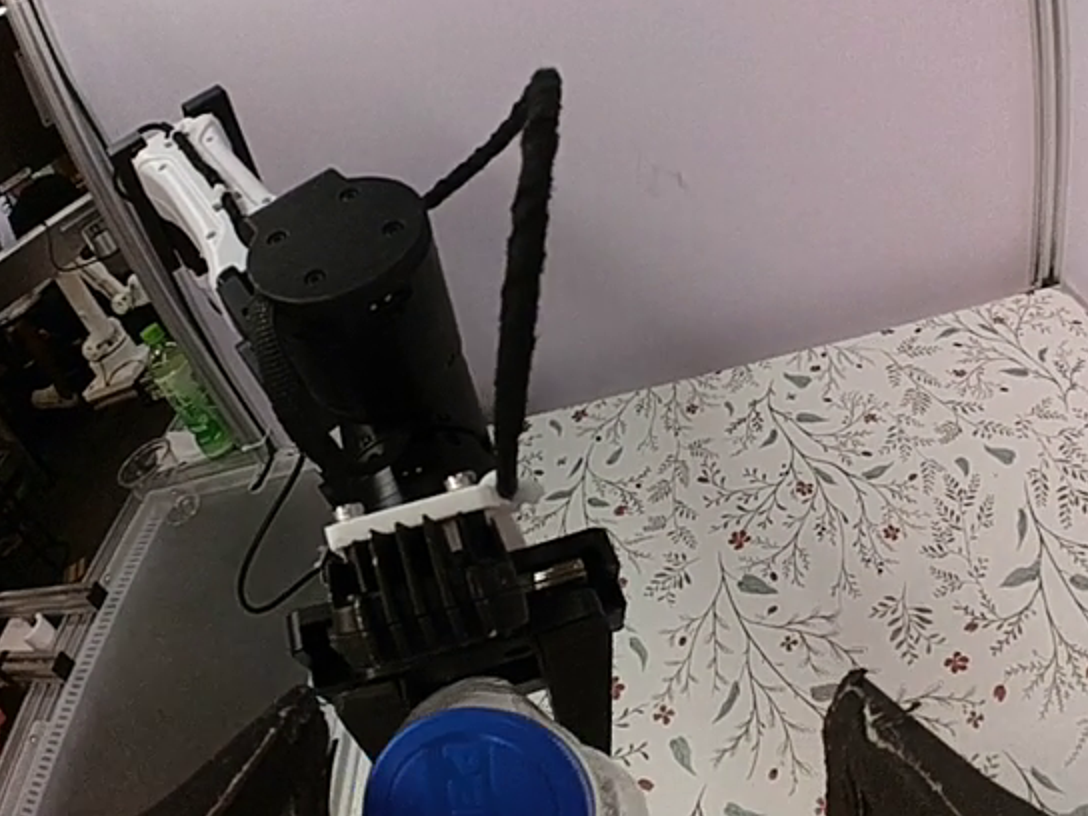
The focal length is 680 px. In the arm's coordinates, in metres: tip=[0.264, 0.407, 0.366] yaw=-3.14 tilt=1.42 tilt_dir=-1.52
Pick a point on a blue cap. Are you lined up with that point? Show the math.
Blue cap: pixel (481, 781)
Going straight down, the gripper lands: below the picture
Offset right in the picture ≈ -0.010 m
Offset up in the picture ≈ -0.014 m, ignoring height (the point only appears above the landing spot because of the viewpoint)
Picture right, in the arm's axes = (cos(yaw), sin(yaw)) = (cos(-3.14), sin(-3.14)) = (-1.000, -0.002)
Picture up, in the arm's axes = (-sin(yaw), cos(yaw)) = (0.002, -1.000)
Move = offset right × picture right + offset up × picture up = -0.010 × (-1.000, -0.002) + (-0.014) × (0.002, -1.000) = (0.010, 0.014) m
New position = tip + move = (0.264, 0.407) + (0.010, 0.014) = (0.274, 0.421) m
Distance to move = √(0.010² + 0.014²) = 0.017 m
Lined up (within 0.02 m)? 0.017 < 0.02, so yes
